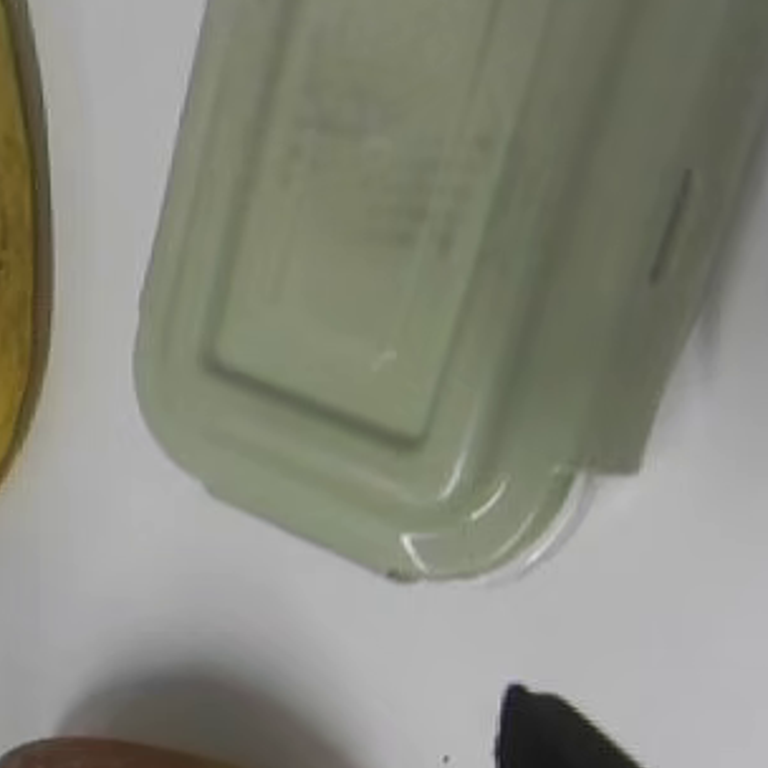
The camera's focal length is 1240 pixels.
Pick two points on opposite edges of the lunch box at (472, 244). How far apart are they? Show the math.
True size ≈ 10.6 cm
Edge pixels: (169, 178), (707, 296)
Apparent size = sqrt((707 - 169)^2 + (296 - 178)^2) = 551 px
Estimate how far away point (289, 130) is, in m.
0.232
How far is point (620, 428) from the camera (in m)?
0.214
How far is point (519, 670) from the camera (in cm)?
27.7
